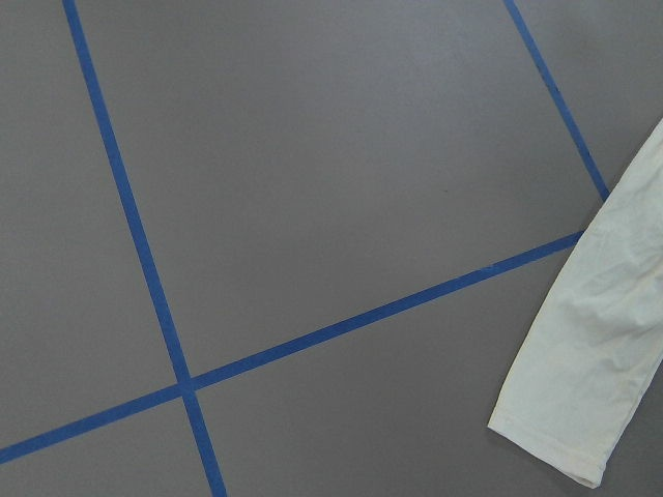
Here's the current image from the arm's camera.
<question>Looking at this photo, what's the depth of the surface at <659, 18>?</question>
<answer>Somewhere near 497 mm.</answer>
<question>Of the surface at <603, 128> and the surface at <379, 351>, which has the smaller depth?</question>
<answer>That's the surface at <379, 351>.</answer>
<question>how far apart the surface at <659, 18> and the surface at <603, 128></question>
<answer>Around 156 mm.</answer>
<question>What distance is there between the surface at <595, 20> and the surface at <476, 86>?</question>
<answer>About 158 mm, straight-line.</answer>
